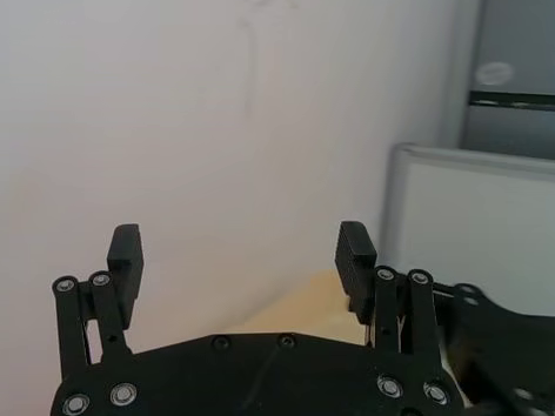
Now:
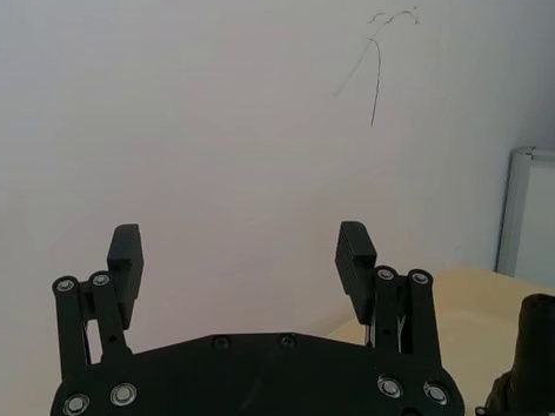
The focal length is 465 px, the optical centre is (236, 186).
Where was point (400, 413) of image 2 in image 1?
on the gripper
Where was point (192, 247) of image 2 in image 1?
[18, 268]
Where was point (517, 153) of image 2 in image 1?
[398, 150]
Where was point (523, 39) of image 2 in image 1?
[403, 34]
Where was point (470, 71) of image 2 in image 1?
[353, 64]
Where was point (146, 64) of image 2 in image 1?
out of view
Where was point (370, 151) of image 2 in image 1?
[247, 147]
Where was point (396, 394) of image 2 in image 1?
on the gripper
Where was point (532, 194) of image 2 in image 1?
[411, 189]
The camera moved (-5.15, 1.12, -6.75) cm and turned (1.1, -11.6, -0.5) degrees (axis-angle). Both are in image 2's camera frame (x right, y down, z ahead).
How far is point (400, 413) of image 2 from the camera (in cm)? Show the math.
In image 1: it moves with the camera, so can't triangulate
Depth by eye ≈ 10.3 cm
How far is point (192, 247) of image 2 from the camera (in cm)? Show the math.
In image 1: (18, 268)
Lens distortion: small
With the camera's turn undone = (18, 268) rotated by (-1.1, 11.6, 0.5) degrees = (123, 270)
Parallax in x = 123 − 192 = -69 px
Pixels from centre = 123 − 236 = -113 px
Depth = (focal length × move right − pixels from centre × move ahead) ÷ parallax = (465 × (-5.15) − (-113) × (-6.75)) ÷ (-69) = (-2394.75 − 762.75) ÷ (-69) = -3157.5 ÷ (-69) = 45.8 cm
